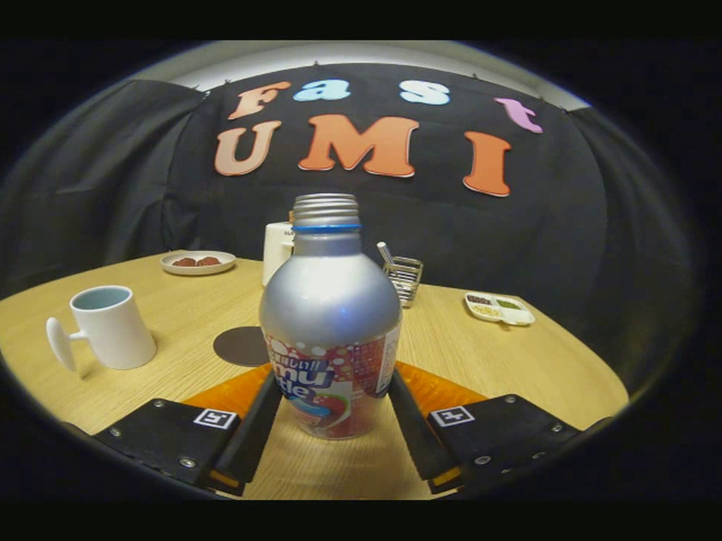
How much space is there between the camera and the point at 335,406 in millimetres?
104

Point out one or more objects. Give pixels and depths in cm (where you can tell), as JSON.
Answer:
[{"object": "dark round coaster", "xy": [240, 346], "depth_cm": 24.4}, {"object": "divided dish", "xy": [500, 308], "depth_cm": 49.5}, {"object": "silver bottle", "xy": [329, 324], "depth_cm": 9.0}, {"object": "small wire basket", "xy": [403, 278]}, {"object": "plate", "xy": [198, 272], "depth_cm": 47.2}, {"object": "round table", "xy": [516, 369]}]

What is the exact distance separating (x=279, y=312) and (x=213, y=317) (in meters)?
0.280

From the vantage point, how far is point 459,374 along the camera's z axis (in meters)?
0.265

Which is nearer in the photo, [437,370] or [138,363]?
[138,363]

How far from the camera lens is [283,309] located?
0.093 metres

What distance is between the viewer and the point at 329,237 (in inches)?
3.84

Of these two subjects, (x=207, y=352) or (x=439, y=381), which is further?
(x=207, y=352)

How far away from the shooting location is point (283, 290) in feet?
0.315

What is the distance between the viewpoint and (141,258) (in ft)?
1.784

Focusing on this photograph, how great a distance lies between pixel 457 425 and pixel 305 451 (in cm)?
13.3

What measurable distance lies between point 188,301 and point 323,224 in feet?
1.218

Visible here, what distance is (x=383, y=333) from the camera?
0.330ft

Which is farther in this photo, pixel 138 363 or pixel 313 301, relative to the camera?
pixel 138 363

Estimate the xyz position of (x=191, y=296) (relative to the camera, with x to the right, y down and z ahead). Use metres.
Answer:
(-0.298, 0.051, 0.360)

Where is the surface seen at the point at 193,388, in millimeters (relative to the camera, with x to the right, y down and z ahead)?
(-147, 123, 159)

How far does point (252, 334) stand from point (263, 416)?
0.209m

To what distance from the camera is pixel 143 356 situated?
0.158 m
